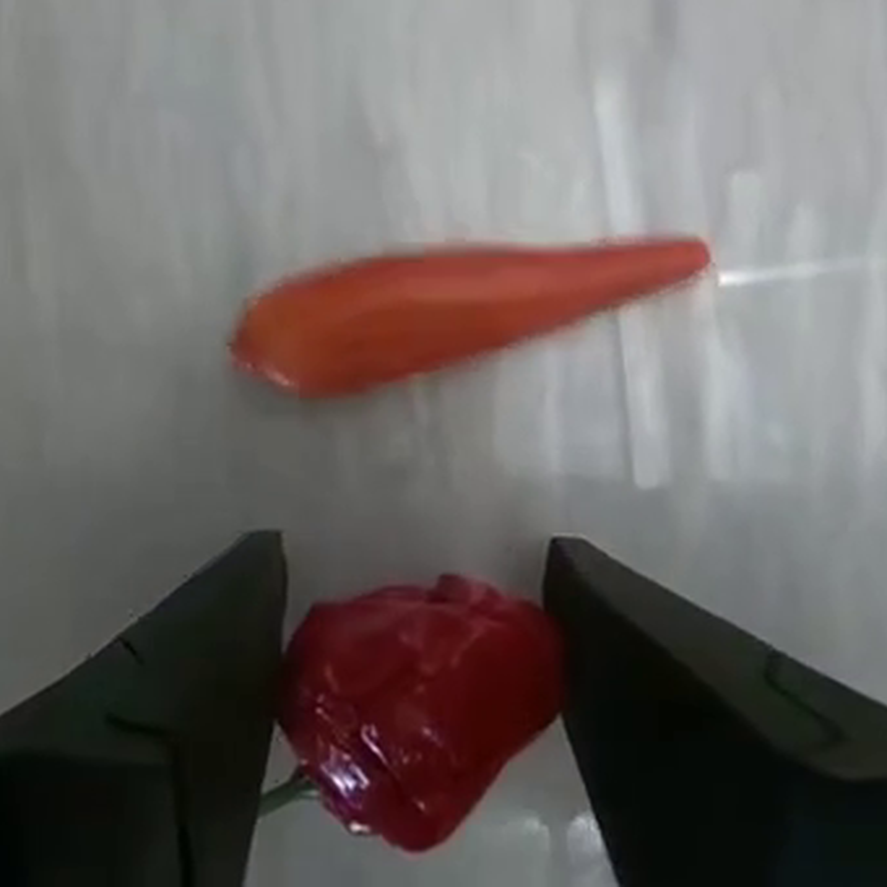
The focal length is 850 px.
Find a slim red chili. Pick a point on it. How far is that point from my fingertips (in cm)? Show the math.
Where the fingertips would meet: pixel (426, 566), depth ≈ 10.9 cm
Slim red chili: pixel (459, 310), depth ≈ 9.9 cm
Ahead = object depth - fingertip depth = 9.9 - 10.9 = -1.0 cm
Right of the fingertips ≈ 0.3 cm
Down from the fingertips ≈ -3.2 cm
Total distance = sqrt(ahead^2 + right^2 + down^2) = sqrt((-1.0)^2 + 0.3^2 + (-3.2)^2) = 3.4 cm
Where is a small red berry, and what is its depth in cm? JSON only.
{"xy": [420, 708], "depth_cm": 9.1}
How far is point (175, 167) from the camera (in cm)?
10.9
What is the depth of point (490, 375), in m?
0.11
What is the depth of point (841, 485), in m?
0.11
